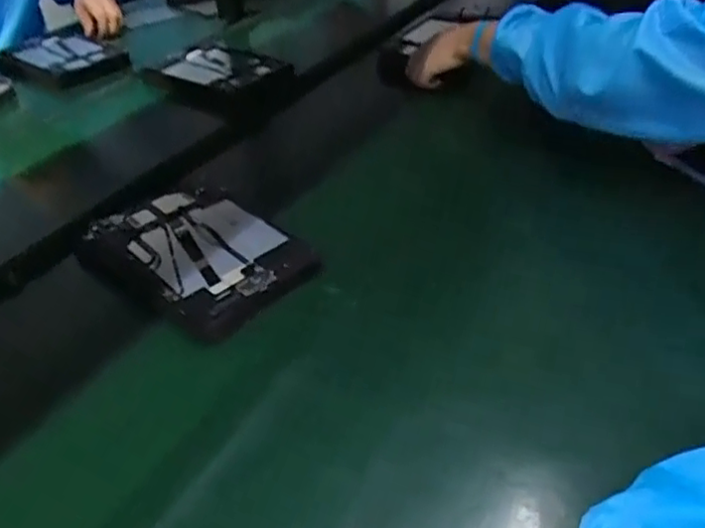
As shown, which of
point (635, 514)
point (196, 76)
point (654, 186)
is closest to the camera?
point (635, 514)

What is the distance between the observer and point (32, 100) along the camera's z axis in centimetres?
113.8

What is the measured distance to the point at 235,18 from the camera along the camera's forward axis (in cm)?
138.4

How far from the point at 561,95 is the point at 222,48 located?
2.273 ft

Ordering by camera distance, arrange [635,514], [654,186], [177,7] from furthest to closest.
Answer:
1. [177,7]
2. [654,186]
3. [635,514]

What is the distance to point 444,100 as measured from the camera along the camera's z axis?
0.929 meters

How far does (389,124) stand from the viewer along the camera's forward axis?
1.001 m

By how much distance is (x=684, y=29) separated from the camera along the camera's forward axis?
22.54 inches

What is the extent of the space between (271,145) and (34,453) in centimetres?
72.1

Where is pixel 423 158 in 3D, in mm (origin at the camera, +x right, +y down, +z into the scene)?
(113, -169, 995)

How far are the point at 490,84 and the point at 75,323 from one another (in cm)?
60.5

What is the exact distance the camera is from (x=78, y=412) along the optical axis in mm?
512

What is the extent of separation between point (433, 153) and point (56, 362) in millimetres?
632

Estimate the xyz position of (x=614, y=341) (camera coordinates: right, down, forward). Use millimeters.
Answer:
(386, 115, 919)

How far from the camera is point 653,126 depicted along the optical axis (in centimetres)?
65.4

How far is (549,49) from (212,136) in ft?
2.089

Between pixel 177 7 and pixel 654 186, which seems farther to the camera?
pixel 177 7

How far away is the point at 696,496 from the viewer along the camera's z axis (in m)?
0.363

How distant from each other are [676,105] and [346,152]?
0.565 meters

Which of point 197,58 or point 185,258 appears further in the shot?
point 197,58

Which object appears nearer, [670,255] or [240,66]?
[670,255]

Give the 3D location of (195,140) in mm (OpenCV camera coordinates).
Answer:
(-285, -224, 1129)

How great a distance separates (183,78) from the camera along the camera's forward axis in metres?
1.041
